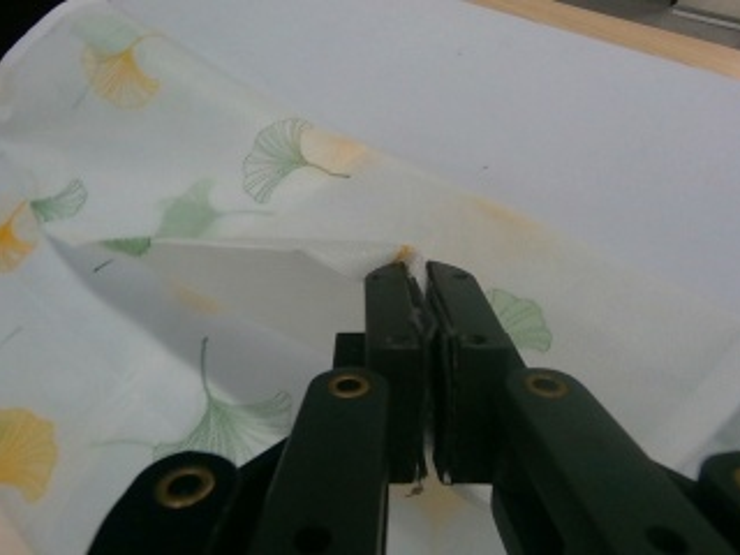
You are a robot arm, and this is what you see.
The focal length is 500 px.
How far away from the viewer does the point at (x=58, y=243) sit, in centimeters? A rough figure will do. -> 26 cm.
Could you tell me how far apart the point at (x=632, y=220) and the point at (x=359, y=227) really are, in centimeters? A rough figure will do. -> 12 cm.
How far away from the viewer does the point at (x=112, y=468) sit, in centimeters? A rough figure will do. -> 19 cm.
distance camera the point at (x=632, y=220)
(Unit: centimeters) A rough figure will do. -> 23 cm.
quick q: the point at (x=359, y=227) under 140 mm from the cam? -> Nope.
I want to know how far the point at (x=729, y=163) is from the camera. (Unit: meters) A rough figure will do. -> 0.24 m.
